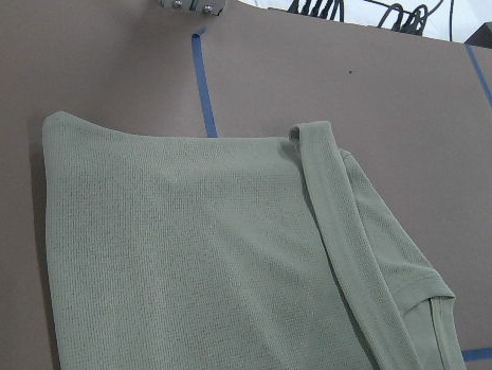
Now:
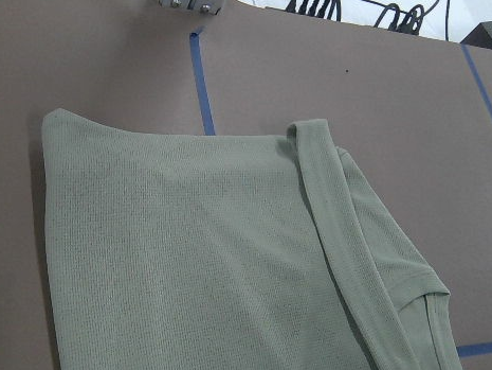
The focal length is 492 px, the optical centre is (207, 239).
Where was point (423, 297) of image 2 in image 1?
[428, 301]
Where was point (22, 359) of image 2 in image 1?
[22, 365]
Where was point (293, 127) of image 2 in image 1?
[296, 129]
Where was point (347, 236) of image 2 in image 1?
[351, 239]
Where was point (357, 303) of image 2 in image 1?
[361, 307]
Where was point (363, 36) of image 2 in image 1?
[366, 37]
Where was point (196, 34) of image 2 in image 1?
[198, 35]
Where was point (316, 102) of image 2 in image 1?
[320, 103]
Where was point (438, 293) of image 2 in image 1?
[443, 296]
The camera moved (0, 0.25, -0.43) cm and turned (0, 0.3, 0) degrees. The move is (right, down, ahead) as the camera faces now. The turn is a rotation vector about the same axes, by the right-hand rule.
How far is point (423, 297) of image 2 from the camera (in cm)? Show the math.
Same point in image 1: (428, 301)
Lens distortion: small
Corrected for the turn = (428, 301) rotated by (0, -0.3, 0) degrees = (425, 301)
Parallax in y = 301 - 297 = 4 px, too small to triangulate
Depth by eye: about 46.1 cm
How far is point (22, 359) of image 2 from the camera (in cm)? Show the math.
Same point in image 1: (22, 365)
Lens distortion: small
Corrected for the turn = (22, 365) rotated by (0, -0.3, 0) degrees = (19, 365)
Parallax in y = 365 - 359 = 6 px, too small to triangulate
Depth by eye: about 32.2 cm
